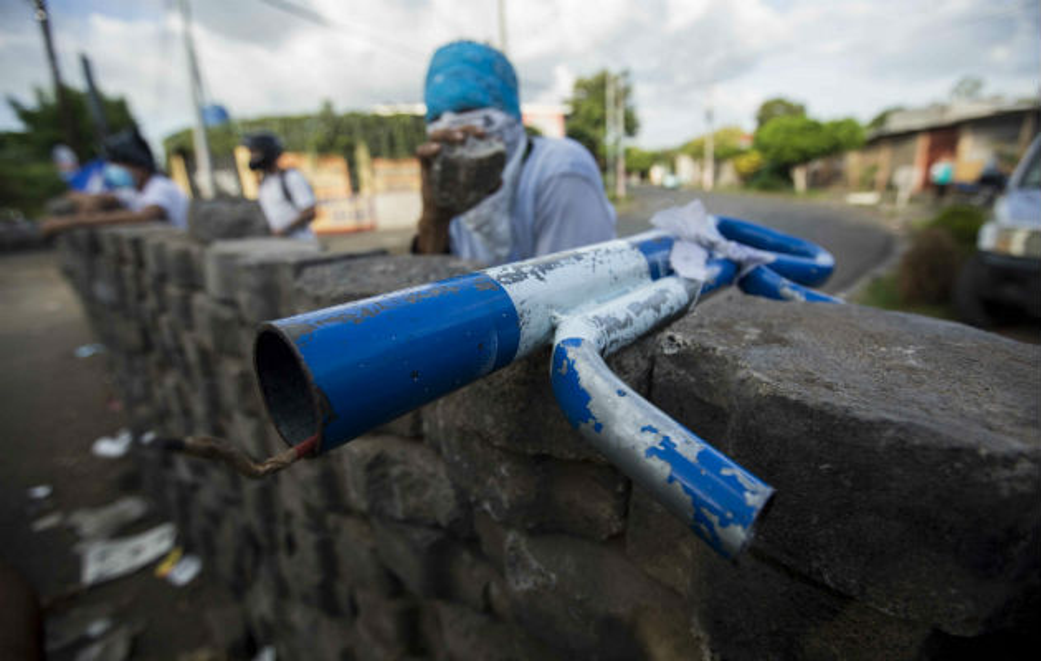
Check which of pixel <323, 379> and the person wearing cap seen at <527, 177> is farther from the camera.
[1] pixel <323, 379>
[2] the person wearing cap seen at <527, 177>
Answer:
[2]
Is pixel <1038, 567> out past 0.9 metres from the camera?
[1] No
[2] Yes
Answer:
[1]
